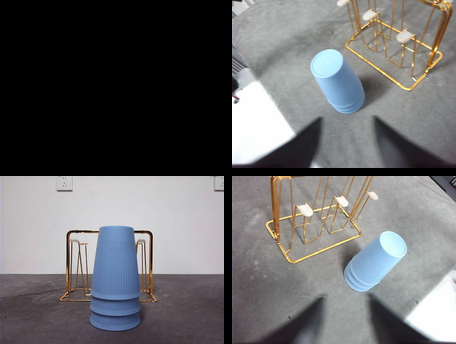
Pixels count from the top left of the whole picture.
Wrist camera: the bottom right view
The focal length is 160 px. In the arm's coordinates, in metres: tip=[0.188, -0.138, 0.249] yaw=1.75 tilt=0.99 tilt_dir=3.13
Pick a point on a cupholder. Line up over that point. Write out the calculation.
Cupholder: pixel (275, 211)
Where the gripper would land: (313, 342)
Offset right in the image ≈ -0.109 m
Offset up in the image ≈ 0.208 m
Image right, in the arm's axes = (cos(yaw), sin(yaw)) = (cos(1.75), sin(1.75)) = (-0.178, 0.984)
Image up, in the arm's axes = (-sin(yaw), cos(yaw)) = (-0.984, -0.178)
Move = offset right × image right + offset up × image up = -0.109 × (-0.178, 0.984) + 0.208 × (-0.984, -0.178) = (-0.185, -0.144) m
New position = tip + move = (0.188, -0.138) + (-0.185, -0.144) = (0.003, -0.282) m
Distance to move = √((-0.185)² + (-0.144)²) = 0.234 m
Lined up before the move (within 0.02 m)? 0.234 ≥ 0.02, so no
